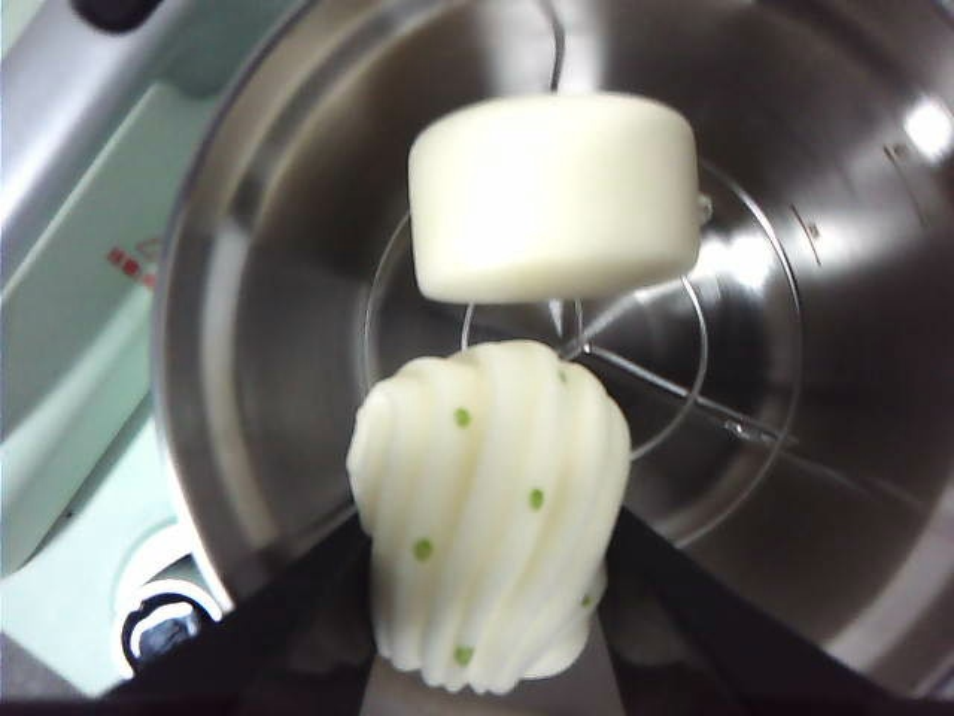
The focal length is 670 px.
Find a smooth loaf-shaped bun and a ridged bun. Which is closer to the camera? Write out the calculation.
Smooth loaf-shaped bun: at (555, 196), depth ≈ 12.4 cm
Ridged bun: at (491, 509), depth ≈ 9.1 cm
Compare the depths: 9.1 < 12.4
Answer: ridged bun
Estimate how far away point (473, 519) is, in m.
0.091
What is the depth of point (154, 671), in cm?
7.0
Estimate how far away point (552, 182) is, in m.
0.124
